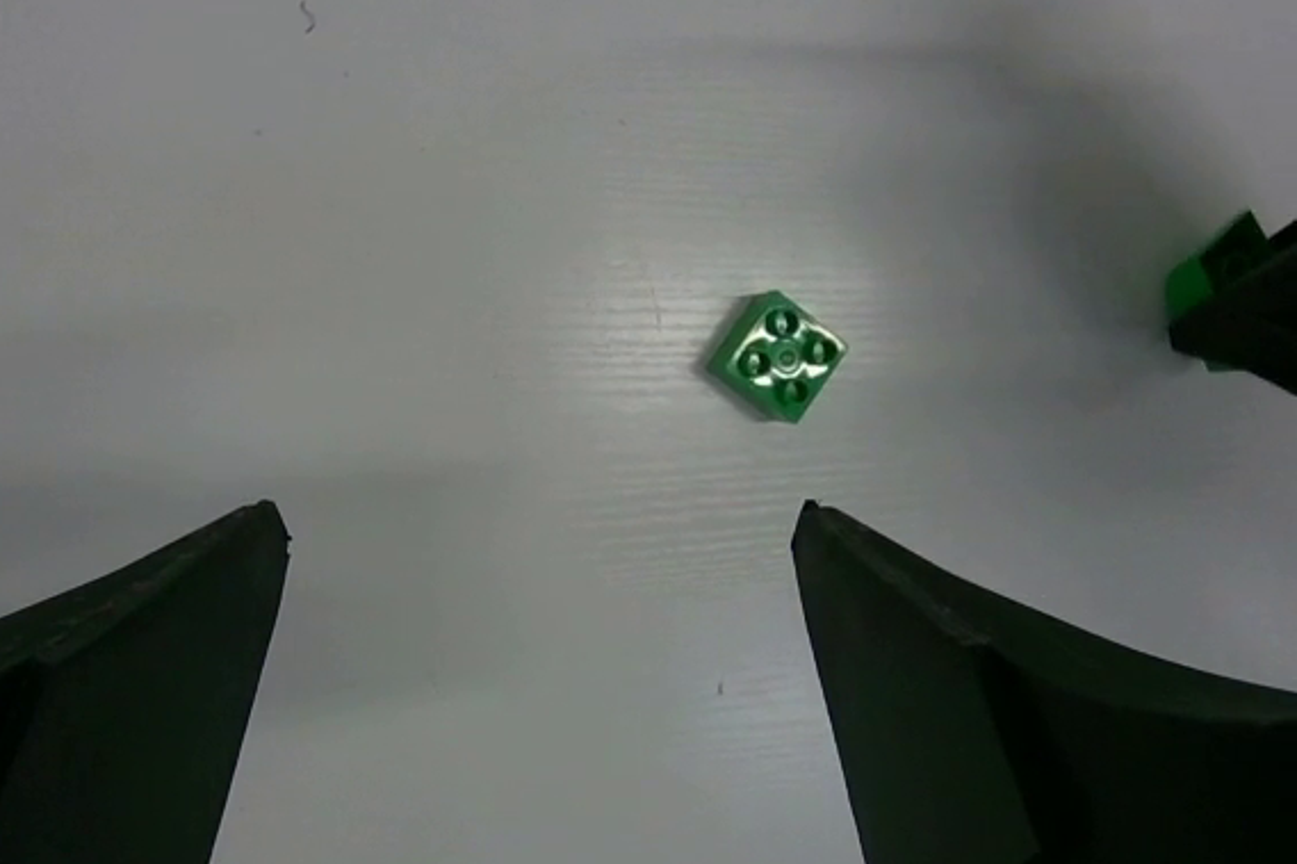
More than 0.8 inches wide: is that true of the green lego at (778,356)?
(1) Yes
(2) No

(1)

